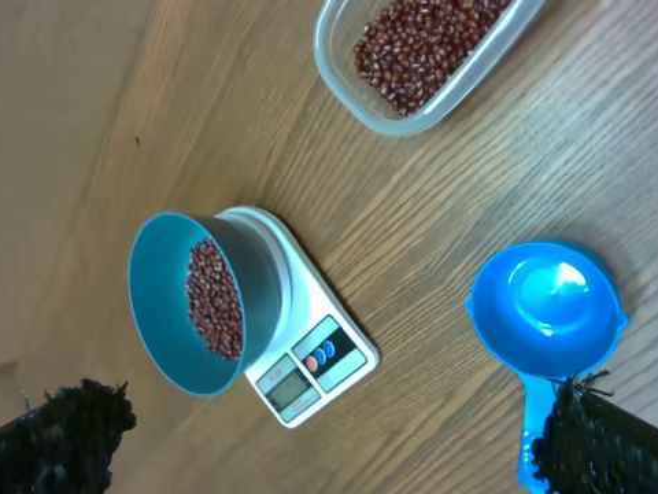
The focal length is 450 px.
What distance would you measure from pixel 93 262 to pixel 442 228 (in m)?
0.57

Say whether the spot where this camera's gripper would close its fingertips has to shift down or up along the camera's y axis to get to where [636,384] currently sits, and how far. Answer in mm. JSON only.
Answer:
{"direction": "down", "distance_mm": 57}

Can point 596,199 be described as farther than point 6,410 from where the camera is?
No

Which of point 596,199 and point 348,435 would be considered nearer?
point 596,199

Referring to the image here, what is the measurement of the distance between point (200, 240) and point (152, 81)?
9.10 inches

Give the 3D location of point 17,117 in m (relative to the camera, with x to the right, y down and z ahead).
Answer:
(-0.379, -0.157, 0.543)

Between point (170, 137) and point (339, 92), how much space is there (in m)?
0.31

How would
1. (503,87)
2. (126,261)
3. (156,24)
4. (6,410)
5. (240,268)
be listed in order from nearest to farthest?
(503,87) < (240,268) < (156,24) < (126,261) < (6,410)

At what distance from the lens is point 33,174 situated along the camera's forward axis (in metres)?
0.62

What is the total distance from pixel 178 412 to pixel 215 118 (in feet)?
1.30

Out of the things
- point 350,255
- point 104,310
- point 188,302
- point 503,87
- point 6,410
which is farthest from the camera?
point 6,410

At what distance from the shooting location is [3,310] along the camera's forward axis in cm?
80.7

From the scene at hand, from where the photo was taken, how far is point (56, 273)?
77.7cm

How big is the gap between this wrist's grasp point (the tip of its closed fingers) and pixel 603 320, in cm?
25.0

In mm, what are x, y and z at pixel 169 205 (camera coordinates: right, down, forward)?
(-199, -52, 558)

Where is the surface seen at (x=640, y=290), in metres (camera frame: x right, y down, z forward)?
(0.200, 0.028, 0.278)

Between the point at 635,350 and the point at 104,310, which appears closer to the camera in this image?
the point at 635,350

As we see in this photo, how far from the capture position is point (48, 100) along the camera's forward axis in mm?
550

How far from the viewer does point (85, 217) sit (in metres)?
0.69

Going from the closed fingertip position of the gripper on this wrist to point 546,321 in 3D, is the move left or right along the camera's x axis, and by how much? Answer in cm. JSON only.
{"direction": "right", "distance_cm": 14.8}

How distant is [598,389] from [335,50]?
29.9cm

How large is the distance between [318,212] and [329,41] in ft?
0.52

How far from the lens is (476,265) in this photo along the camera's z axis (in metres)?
0.34

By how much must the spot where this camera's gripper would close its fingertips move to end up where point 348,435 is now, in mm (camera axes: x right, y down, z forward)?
(18, 152, 343)

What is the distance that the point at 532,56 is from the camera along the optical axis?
29.6cm

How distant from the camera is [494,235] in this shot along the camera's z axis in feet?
1.08

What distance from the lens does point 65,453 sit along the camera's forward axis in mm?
81
